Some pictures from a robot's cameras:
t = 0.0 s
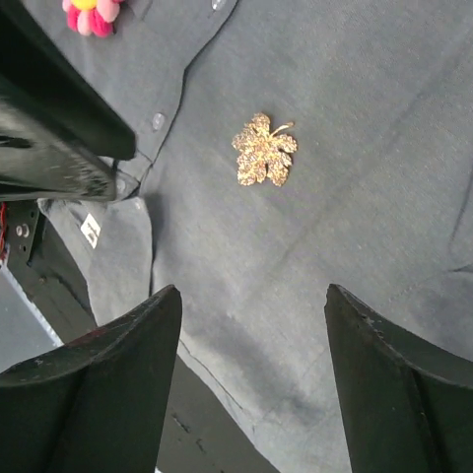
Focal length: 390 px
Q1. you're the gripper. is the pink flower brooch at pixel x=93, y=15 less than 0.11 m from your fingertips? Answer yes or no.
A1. No.

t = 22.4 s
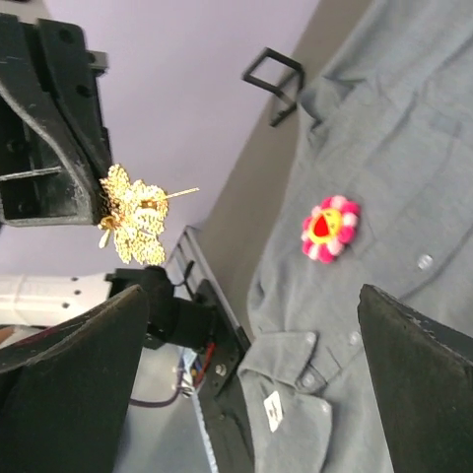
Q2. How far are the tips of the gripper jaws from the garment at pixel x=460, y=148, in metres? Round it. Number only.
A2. 0.24

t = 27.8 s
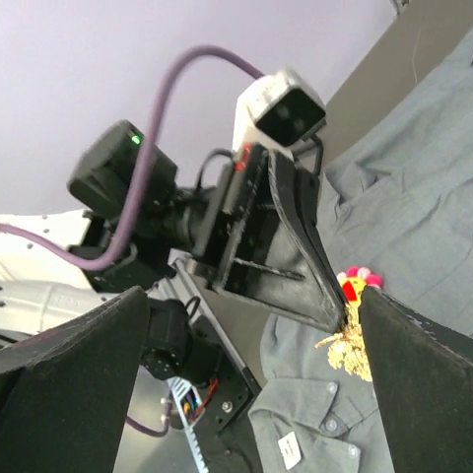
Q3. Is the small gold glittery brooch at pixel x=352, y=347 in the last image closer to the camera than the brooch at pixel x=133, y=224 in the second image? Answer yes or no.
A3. No.

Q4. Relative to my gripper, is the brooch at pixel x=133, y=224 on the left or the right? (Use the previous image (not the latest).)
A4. left

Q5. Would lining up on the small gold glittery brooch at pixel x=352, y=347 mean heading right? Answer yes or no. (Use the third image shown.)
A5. Yes.

